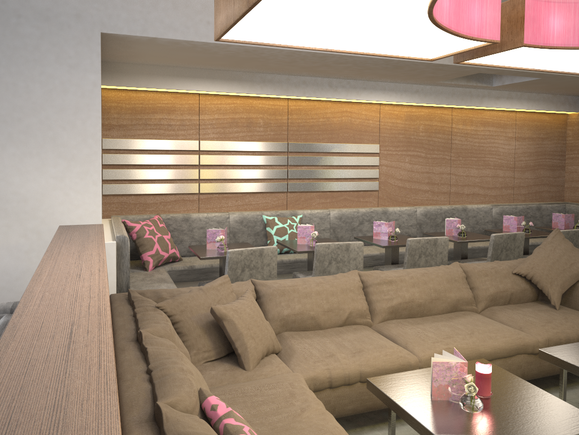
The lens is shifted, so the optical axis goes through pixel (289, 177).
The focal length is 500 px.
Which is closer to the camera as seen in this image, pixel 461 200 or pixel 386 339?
pixel 386 339

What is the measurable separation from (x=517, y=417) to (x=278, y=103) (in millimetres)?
3675

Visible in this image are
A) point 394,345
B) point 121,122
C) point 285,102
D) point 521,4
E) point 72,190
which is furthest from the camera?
point 285,102

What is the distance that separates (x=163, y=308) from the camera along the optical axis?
242cm

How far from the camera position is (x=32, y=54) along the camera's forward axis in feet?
10.1

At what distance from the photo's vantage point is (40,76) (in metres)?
3.11

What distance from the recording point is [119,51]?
12.5 ft

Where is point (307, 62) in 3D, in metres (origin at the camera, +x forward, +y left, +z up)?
(4.19, -0.15, 0.97)

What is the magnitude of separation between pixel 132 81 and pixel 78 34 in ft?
3.84

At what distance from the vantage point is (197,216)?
4.62 meters

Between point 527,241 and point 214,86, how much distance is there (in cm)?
344

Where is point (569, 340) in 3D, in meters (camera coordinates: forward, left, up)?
(2.94, -1.65, -0.95)

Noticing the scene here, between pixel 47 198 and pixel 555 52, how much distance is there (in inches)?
118

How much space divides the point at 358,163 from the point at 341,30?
3416 mm

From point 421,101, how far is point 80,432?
517cm

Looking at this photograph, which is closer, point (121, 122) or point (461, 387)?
point (461, 387)

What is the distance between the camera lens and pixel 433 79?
4992mm

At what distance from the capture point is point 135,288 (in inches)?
138

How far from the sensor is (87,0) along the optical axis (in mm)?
3187

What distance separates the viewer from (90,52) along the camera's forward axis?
321 centimetres

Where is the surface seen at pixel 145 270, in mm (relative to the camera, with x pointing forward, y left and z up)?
(4025, 1159, -743)

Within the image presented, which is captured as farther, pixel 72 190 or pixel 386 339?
pixel 72 190

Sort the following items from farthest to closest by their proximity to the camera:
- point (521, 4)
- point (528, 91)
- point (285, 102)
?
point (528, 91) → point (285, 102) → point (521, 4)
